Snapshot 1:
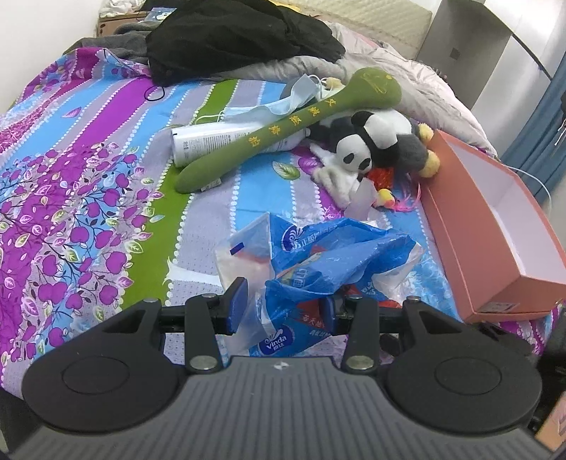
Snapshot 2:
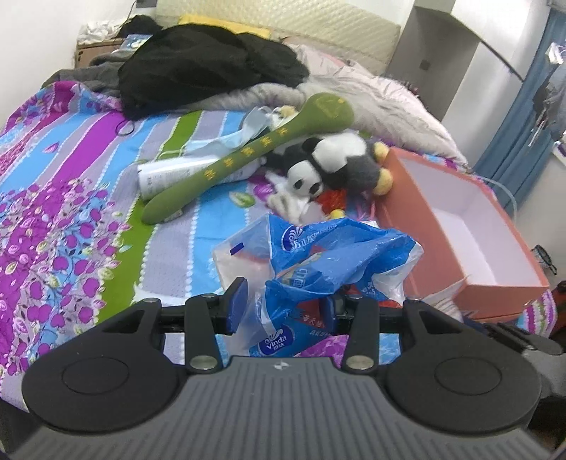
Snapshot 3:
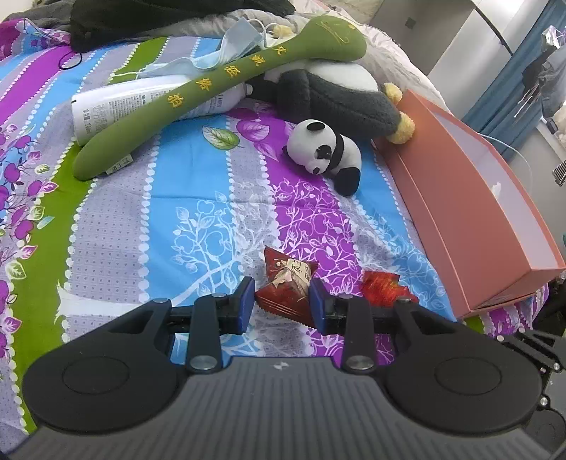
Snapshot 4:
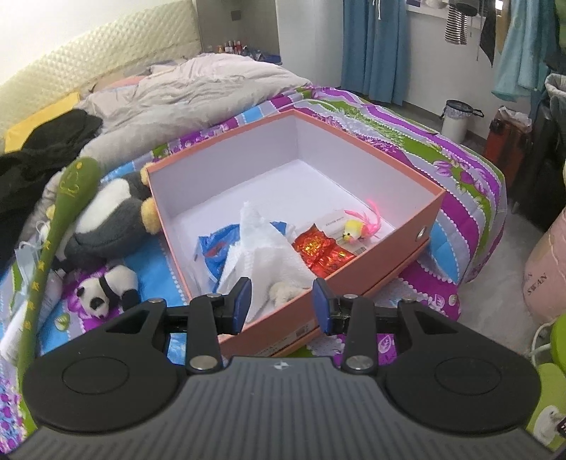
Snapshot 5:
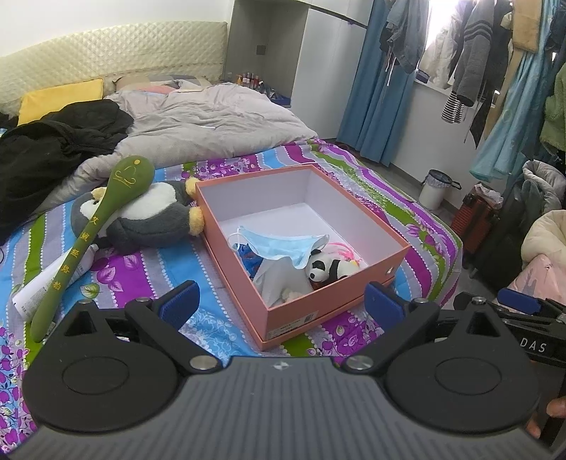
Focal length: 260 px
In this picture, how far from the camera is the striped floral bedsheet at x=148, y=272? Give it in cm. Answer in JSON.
{"value_cm": 47.8}
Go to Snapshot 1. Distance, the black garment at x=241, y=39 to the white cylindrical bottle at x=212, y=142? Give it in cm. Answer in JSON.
{"value_cm": 33.3}
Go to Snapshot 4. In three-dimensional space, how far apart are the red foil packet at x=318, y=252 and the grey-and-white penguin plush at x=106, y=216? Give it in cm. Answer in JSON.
{"value_cm": 33.7}
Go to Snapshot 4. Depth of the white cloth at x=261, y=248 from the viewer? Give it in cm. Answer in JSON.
{"value_cm": 31.3}
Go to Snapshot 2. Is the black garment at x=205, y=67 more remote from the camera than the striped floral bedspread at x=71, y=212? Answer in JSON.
{"value": true}
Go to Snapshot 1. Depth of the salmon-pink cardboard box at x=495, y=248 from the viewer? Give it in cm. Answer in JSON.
{"value_cm": 26.0}
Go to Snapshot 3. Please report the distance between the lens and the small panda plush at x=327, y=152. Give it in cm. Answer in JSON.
{"value_cm": 28.4}
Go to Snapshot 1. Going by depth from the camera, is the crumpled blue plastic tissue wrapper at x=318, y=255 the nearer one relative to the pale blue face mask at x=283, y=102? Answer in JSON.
{"value": true}
